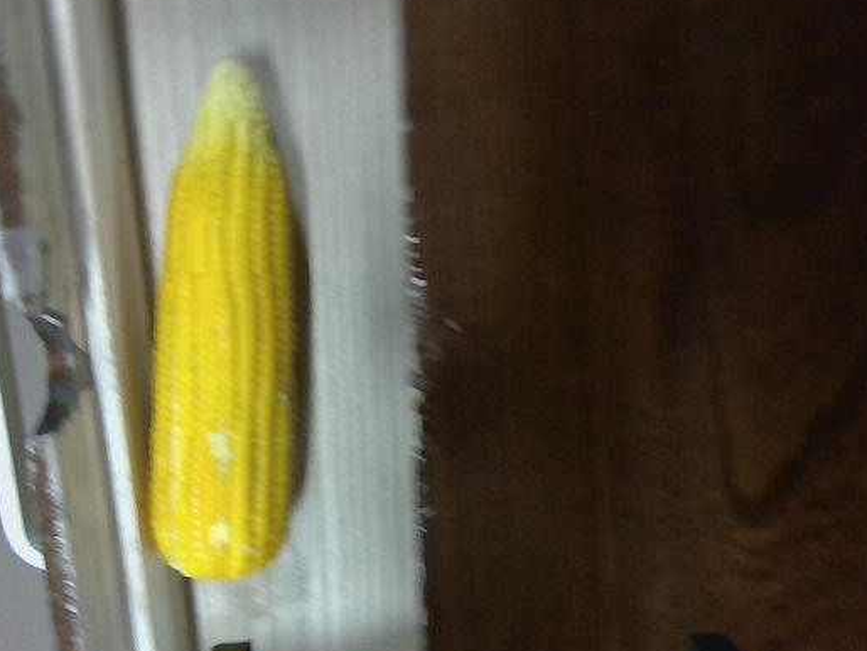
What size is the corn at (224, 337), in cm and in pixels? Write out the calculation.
True span ≈ 18.3 cm
Edges: (218, 578), (231, 62)
Span in the image = √((231 − 218)² + (578 − 62)²) = 516 px
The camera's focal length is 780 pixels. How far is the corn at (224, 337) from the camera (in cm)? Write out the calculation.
Depth = focal length × true span ÷ span in the image = 780 × 18.3 ÷ 516 = 27.7 cm
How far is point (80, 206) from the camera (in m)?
0.256
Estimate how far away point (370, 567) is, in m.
0.317
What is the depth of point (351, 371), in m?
0.301
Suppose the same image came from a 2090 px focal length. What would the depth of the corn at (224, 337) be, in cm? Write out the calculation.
Depth = focal length × true span ÷ span in the image = 2090 × 18.3 ÷ 516 = 74.1 cm
